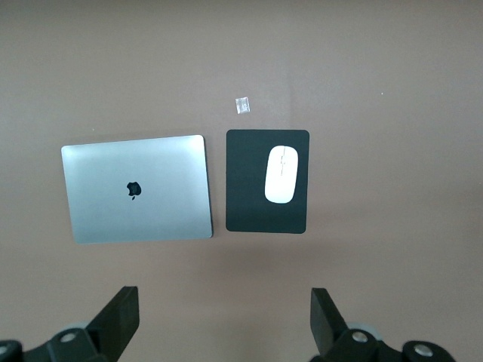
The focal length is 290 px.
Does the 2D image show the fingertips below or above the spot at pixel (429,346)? The fingertips appear above the spot at pixel (429,346) in the 2D image.
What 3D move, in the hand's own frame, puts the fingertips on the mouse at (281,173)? It's 8.6 centimetres right, 4.6 centimetres up and 42.8 centimetres forward in the gripper's frame.
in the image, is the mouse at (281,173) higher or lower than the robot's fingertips In the image, the mouse at (281,173) appears higher than the robot's fingertips.
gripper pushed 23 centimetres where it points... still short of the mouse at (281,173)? yes
